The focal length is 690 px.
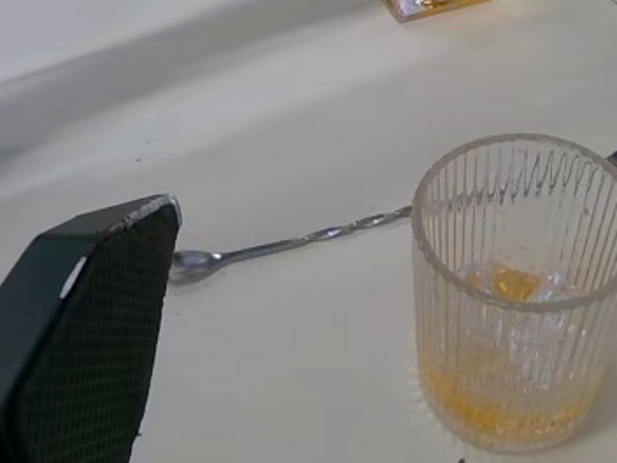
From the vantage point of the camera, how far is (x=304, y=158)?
0.353 m

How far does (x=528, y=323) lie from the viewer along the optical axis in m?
0.183

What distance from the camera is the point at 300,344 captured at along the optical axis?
0.285m

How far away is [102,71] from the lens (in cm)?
42.1

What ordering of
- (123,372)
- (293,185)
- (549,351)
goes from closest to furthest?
(123,372) < (549,351) < (293,185)

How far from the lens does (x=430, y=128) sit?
35.6cm

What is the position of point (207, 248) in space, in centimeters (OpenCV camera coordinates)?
(-4.6, 0.7, 32.3)

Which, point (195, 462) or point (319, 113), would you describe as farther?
point (319, 113)

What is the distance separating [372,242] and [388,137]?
70 mm

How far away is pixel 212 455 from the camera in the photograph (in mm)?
259

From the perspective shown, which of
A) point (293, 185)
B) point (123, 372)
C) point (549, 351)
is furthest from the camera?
point (293, 185)

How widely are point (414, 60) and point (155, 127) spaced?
0.154 m

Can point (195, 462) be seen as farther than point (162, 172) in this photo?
No

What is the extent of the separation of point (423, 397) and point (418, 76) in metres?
0.196

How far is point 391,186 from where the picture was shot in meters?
0.333

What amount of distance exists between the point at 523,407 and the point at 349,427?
2.71 inches

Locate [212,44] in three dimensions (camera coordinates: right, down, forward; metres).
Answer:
(-0.060, -0.117, 0.428)

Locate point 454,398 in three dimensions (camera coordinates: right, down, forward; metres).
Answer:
(0.049, 0.056, 0.235)

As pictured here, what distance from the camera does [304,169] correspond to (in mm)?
348

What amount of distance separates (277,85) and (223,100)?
1.28 inches

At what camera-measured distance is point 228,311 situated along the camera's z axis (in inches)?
11.78

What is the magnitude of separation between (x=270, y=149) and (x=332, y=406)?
0.479 feet

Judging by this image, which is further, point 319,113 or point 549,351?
point 319,113
